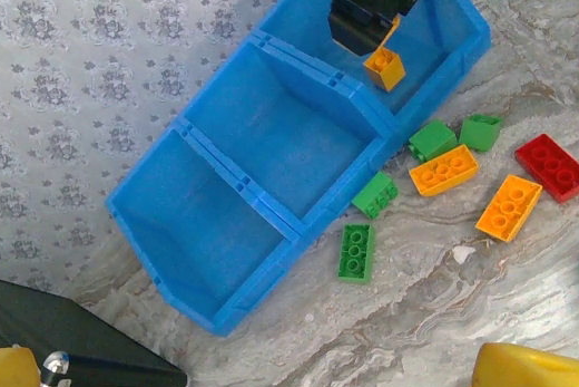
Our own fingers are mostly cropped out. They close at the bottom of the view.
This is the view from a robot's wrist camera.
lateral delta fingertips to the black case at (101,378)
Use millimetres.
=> Left: 147 mm
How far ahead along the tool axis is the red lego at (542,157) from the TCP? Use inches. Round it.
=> 13 in
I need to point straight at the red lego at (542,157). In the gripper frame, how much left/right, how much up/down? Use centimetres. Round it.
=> Right: 28 cm / down: 7 cm
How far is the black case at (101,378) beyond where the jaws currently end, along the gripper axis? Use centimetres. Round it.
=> 24 cm
